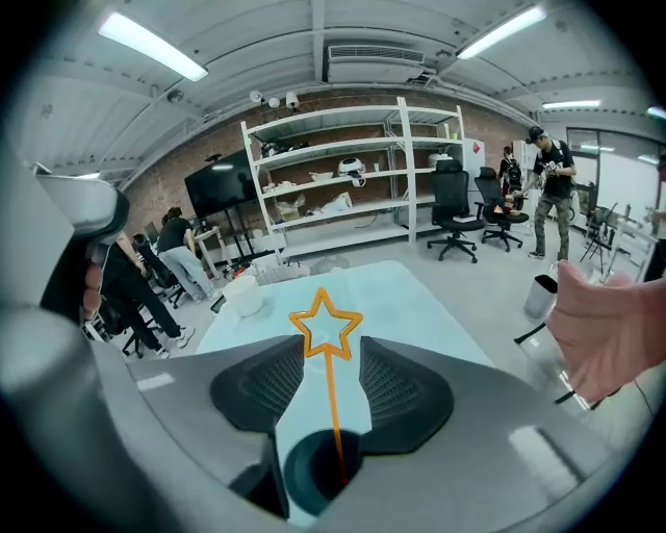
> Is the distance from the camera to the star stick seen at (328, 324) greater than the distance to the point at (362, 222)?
no
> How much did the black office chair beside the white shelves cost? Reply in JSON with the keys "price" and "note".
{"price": null, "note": "The photo doesn't show what the chair cost, so I can't tell."}
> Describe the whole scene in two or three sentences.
A gripper holds an orange stick with a star-shaped outline at its end, above a pale blue table with a white container on it. Behind the table are tall white shelves, a dark screen on a stand, and black office chairs against a brick wall. Several people are standing around the room, which is lit by long ceiling lights.
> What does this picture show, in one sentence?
It shows a gripper's view of an orange star-topped stick held over a light blue table in a workshop-like room with shelves, chairs and people.
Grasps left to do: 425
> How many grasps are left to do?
425 grasps
